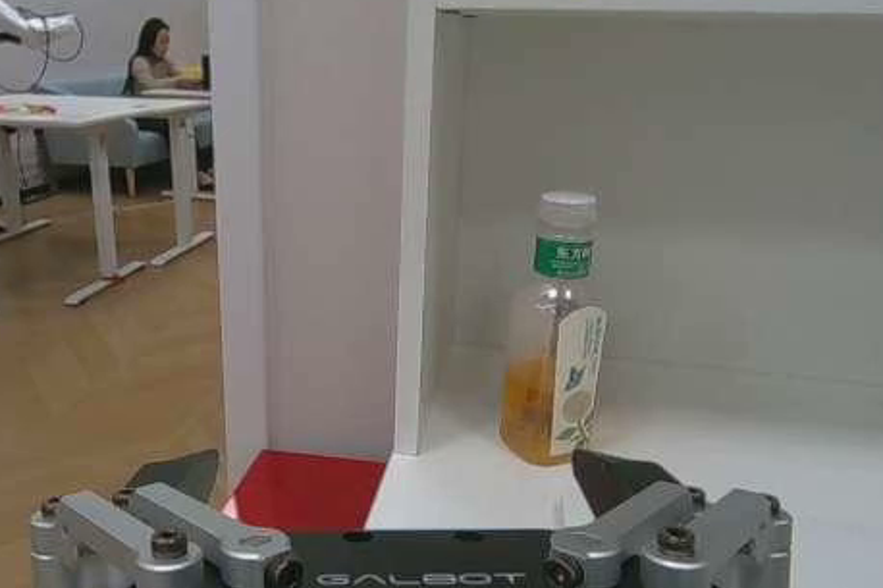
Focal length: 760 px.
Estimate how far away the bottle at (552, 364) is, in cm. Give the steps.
True size ≈ 20.4 cm
Edge pixels: (539, 464), (575, 192)
Size in pixels = √((575 − 539)² + (464 − 192)²) = 274 px
Distance = focal length × true size / size in pixels = 760 × 20.4 / 274 = 56.6 cm
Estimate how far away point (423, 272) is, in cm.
53.5
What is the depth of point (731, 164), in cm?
68.8
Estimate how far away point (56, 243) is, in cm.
385.9
